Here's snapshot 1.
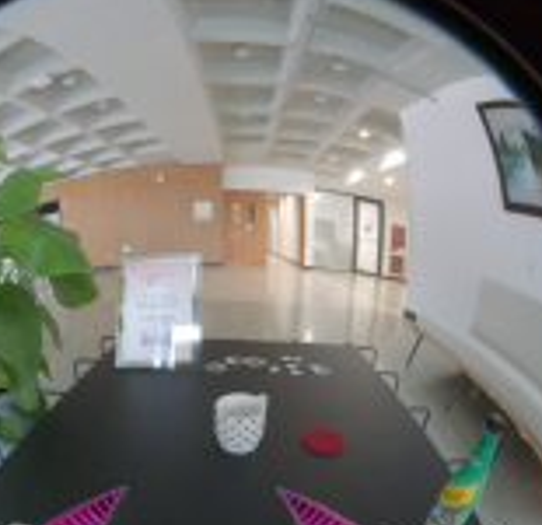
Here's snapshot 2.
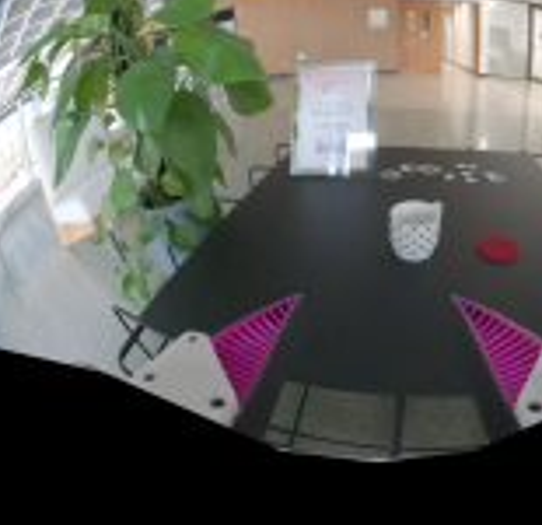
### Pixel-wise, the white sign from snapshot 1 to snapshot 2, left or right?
right

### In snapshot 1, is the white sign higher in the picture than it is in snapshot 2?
no

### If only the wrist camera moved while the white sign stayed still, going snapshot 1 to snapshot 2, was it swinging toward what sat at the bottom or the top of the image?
the bottom

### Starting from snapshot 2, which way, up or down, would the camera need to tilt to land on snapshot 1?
up

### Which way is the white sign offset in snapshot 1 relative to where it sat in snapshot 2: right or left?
left

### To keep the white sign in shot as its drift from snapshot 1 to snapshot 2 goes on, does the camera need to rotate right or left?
right

